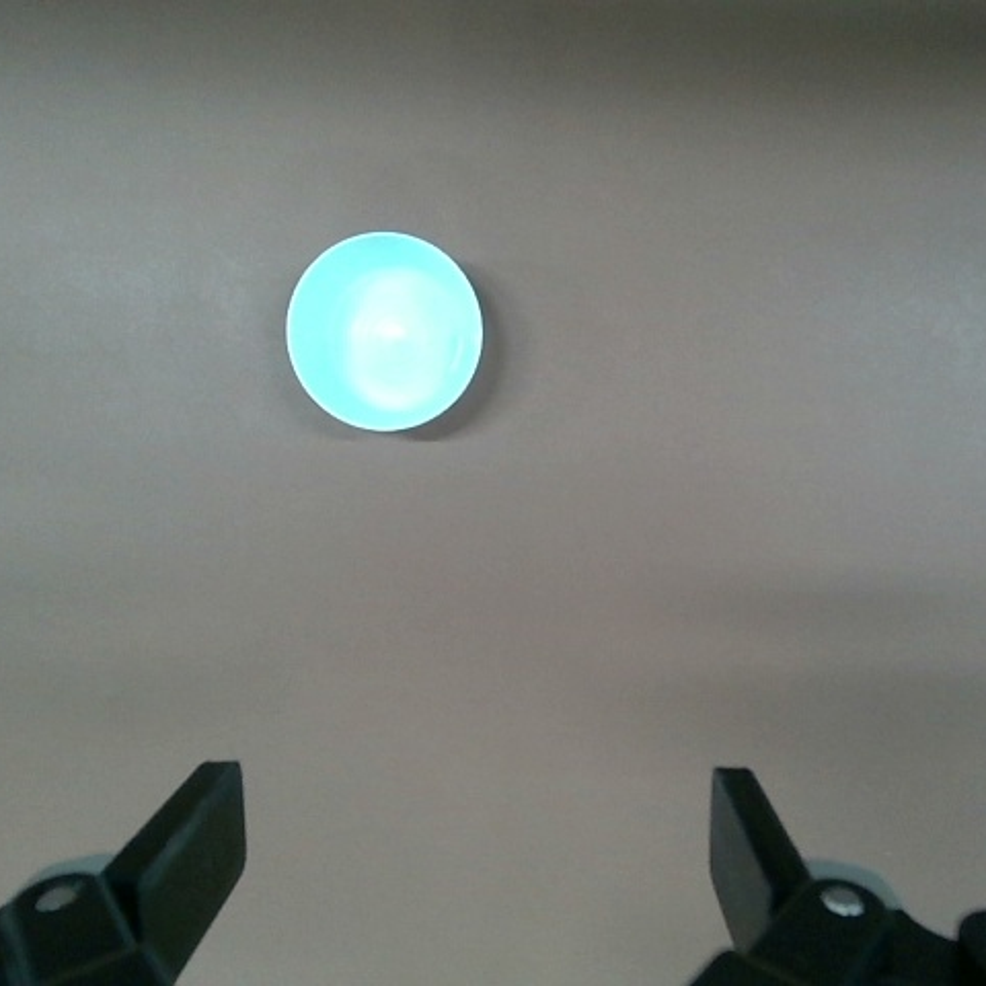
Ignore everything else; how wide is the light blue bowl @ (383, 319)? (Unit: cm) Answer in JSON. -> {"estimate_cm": 11.9}
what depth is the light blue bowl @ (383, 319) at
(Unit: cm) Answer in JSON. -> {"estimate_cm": 51.9}
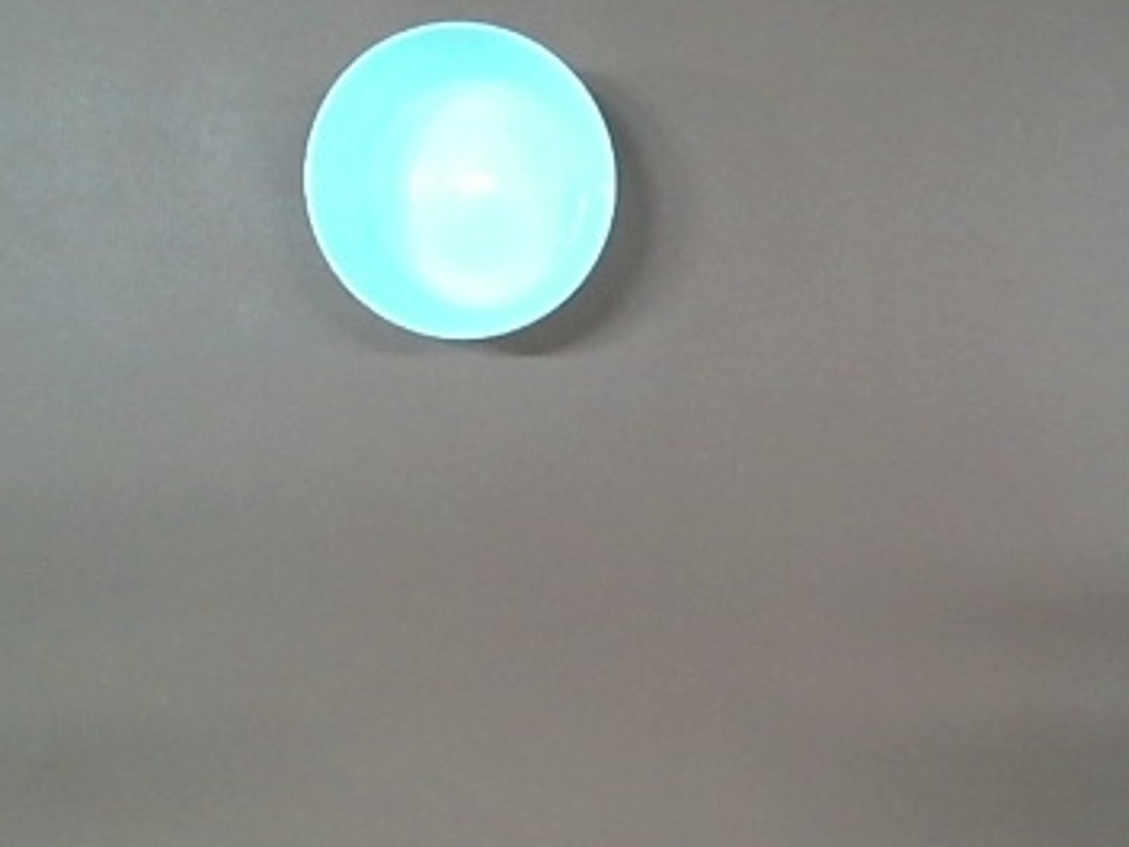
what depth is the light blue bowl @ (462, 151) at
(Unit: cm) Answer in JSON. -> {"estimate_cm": 50.8}
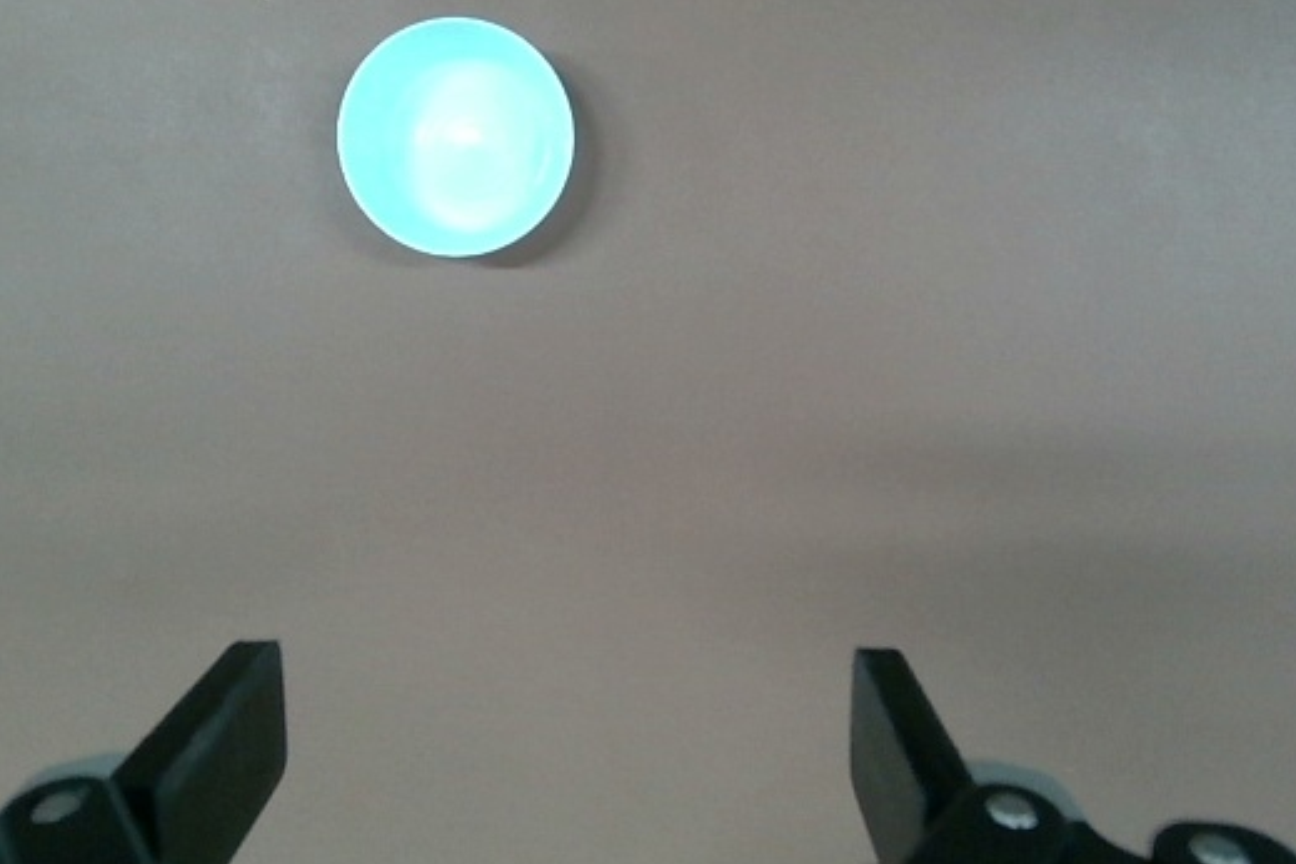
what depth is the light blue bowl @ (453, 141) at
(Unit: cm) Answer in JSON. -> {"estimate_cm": 52.4}
